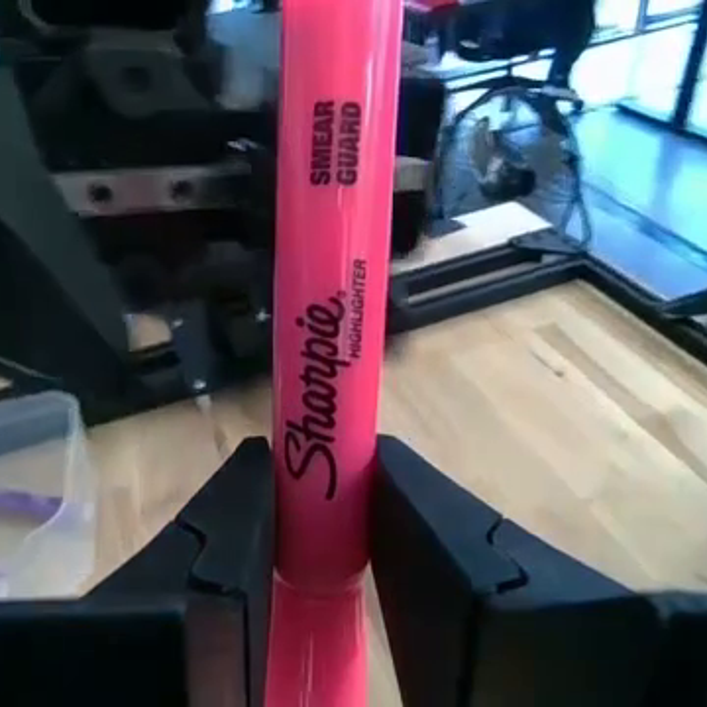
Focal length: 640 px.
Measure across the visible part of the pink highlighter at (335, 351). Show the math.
Real size ~ 1.5 cm
Endpoints: (276, 350), (382, 353)
Size in pixels = sqrt((382 - 276)**2 + (353 - 350)**2) = 106 px
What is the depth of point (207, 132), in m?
0.157
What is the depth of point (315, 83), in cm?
8.2
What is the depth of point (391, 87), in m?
0.085
